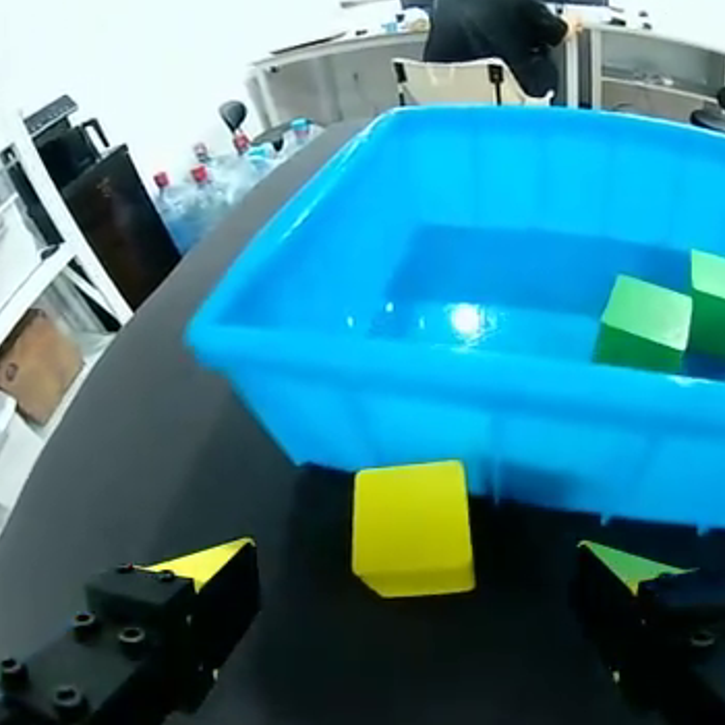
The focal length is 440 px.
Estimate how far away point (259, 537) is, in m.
0.14
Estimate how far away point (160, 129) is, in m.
1.38
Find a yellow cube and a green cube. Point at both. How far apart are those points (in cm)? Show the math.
Yellow cube: at (409, 508), depth ~ 11.1 cm
Green cube: at (645, 322), depth ~ 12.8 cm
Gap across the image ~ 9.4 cm
Depth gap = 12.8 - 11.1 = 1.7 cm
Total distance = sqrt(gap across the image**2 + depth gap**2) = sqrt(9.4**2 + 1.7**2) = 9.6 cm
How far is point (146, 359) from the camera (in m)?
0.22
